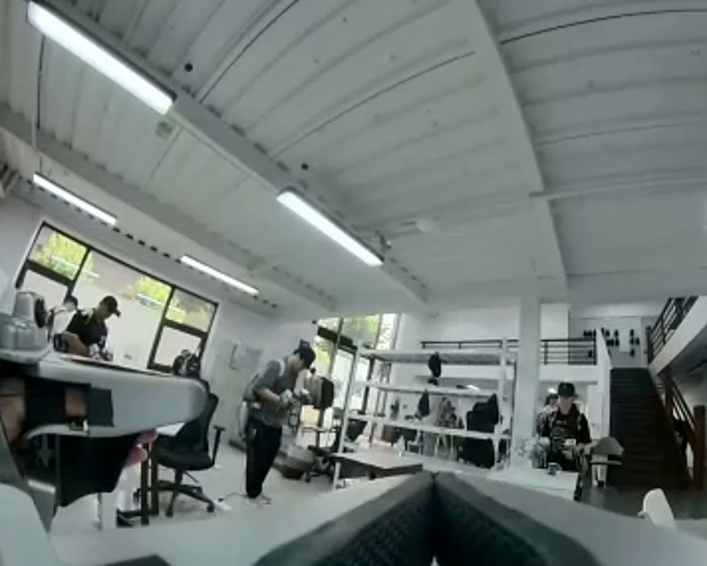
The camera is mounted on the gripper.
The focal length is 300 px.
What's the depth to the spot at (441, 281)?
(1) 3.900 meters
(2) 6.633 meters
1
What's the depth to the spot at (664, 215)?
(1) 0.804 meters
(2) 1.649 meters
2
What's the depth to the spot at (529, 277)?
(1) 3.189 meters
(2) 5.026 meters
1
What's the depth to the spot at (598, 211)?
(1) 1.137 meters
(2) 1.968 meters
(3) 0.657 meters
2
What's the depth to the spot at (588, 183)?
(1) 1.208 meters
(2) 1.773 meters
2
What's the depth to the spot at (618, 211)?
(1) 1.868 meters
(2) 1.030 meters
1
